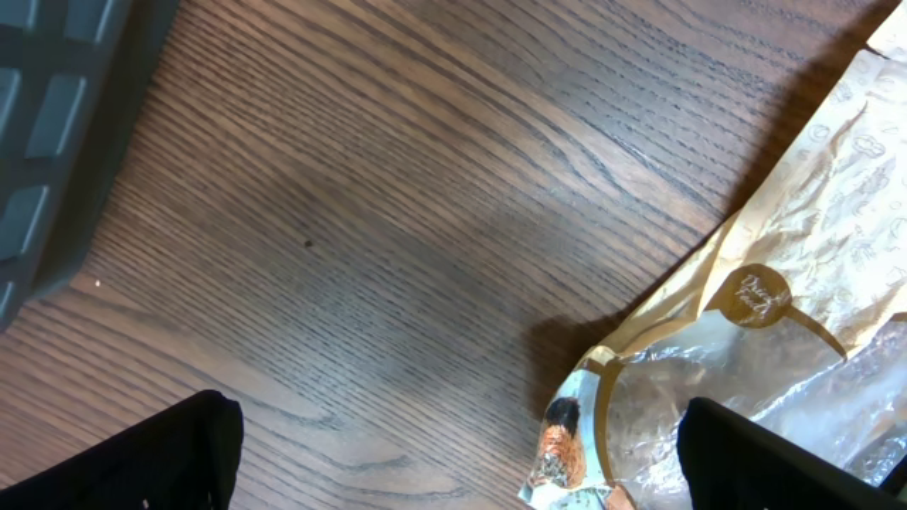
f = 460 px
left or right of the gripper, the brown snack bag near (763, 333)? right
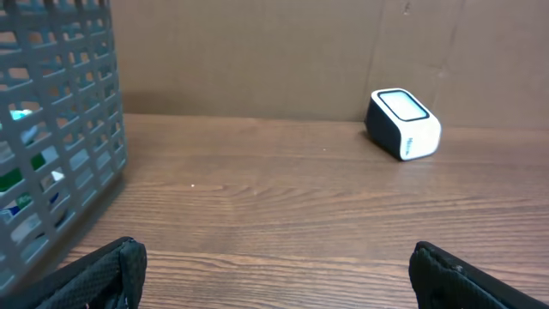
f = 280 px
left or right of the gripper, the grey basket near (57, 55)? left
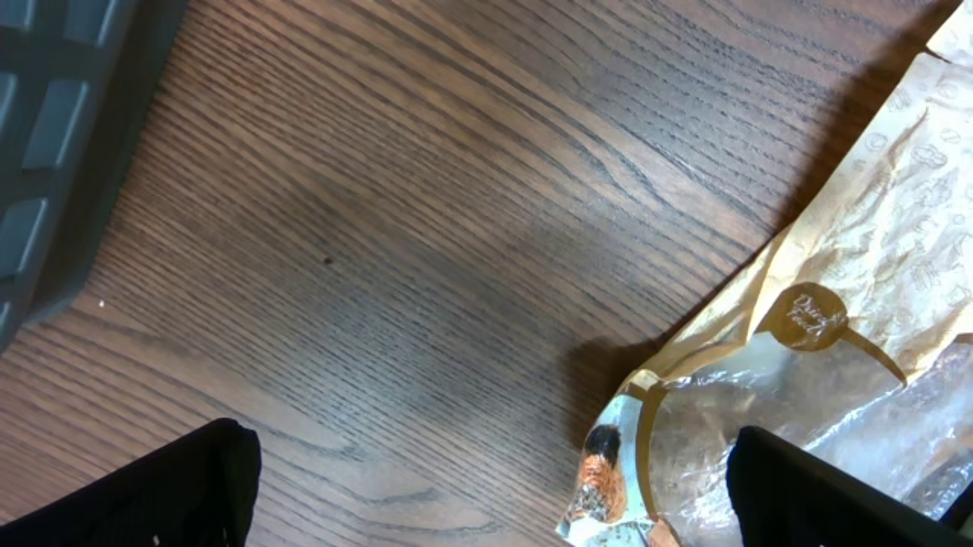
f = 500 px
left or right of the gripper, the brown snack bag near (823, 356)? right
